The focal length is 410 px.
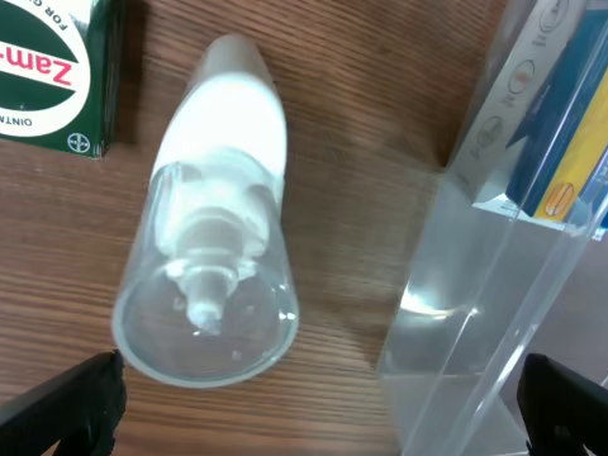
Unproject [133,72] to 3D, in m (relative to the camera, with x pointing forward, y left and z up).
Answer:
(0.173, 0.071, 0.065)

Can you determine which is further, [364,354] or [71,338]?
[364,354]

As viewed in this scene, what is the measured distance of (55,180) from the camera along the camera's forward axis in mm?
191

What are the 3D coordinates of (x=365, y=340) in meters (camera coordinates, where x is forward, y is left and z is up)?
(0.280, -0.042, -0.077)

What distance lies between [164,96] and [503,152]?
0.490 feet

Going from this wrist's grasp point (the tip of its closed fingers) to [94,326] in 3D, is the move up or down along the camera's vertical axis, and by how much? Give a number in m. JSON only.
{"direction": "down", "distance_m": 0.022}

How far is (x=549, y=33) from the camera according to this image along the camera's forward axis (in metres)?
0.16

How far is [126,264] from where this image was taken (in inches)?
8.66

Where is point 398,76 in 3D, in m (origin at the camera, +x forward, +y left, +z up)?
(0.191, -0.045, 0.071)

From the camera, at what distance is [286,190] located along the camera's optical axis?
8.39 inches

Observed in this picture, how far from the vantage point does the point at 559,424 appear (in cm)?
7.8

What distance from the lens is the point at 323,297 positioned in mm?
254

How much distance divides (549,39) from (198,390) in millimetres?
278

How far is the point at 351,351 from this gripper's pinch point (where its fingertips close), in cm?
19.8

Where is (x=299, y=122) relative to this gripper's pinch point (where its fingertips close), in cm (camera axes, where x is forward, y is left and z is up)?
(10.0, 0.6, 8.4)

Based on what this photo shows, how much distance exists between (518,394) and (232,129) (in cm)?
9.1

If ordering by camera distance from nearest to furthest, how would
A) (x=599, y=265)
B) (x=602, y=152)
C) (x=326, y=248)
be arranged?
(x=602, y=152) → (x=326, y=248) → (x=599, y=265)

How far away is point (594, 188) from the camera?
0.15 m

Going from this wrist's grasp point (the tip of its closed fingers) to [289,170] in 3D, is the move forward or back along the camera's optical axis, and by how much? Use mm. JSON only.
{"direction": "forward", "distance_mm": 112}

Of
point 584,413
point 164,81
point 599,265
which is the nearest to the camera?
point 584,413

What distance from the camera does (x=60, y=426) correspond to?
7.6cm

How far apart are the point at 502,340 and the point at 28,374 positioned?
0.26 m

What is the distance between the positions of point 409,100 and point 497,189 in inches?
2.38

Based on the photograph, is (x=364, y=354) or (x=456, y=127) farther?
(x=364, y=354)

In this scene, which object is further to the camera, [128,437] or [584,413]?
[128,437]

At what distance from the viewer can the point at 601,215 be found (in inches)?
5.95
